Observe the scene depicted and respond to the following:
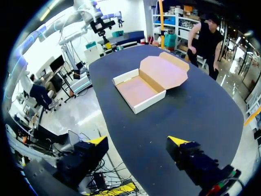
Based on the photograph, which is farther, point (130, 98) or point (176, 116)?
point (130, 98)

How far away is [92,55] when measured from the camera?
2204mm

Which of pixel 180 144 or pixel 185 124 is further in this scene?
pixel 185 124

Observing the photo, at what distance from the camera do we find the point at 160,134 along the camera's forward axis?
256 mm

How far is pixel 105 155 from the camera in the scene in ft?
2.596

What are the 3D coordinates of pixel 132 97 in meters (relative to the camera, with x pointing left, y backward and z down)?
(0.016, -0.355, -0.029)

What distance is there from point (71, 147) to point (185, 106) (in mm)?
1115

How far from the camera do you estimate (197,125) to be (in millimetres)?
251

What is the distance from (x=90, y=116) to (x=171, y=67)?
129.4cm

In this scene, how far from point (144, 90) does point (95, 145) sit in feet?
1.052

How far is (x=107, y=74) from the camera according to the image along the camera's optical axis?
495 mm

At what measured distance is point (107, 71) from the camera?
1.695ft

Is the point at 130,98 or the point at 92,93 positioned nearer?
the point at 130,98

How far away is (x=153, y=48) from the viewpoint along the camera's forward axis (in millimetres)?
735

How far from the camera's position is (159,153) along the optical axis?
222 millimetres

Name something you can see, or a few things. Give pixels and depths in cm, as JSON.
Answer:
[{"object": "box", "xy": [140, 91], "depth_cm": 37.2}]

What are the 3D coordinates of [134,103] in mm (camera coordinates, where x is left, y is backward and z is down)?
(6, -336, -5)

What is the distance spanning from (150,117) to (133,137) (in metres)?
0.089
